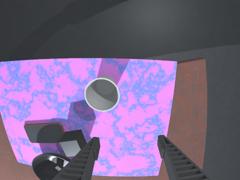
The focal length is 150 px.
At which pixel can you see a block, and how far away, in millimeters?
(59, 166), 469 millimeters

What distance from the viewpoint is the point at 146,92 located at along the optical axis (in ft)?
1.330

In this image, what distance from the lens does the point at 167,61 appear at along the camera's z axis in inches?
14.95

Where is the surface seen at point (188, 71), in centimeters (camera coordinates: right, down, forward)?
(18.5, -5.0, 38.8)

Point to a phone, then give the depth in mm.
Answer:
[44,132], 443 mm

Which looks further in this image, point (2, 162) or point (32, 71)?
point (2, 162)

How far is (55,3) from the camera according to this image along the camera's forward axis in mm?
879

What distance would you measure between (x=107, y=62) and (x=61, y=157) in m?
0.312

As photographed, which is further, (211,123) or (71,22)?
(211,123)

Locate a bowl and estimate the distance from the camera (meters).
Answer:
[48, 165], 0.488 meters

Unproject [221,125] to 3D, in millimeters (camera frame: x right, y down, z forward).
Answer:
(904, 321, 1141)

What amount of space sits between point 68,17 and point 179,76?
84.9cm

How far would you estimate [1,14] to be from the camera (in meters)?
0.883

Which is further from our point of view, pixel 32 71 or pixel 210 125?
pixel 210 125

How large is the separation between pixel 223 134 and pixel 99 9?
4.806 feet

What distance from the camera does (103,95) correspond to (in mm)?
400

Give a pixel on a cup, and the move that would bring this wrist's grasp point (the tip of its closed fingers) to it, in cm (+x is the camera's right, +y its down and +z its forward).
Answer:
[102,93], offset (-5.5, -3.9, 26.4)

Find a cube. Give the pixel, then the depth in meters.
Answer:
(72, 142), 0.393 meters

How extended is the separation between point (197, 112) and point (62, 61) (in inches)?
16.29

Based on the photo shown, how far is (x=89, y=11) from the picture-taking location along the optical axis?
90.1 centimetres

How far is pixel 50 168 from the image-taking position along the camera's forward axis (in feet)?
1.615

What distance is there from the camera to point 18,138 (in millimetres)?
467
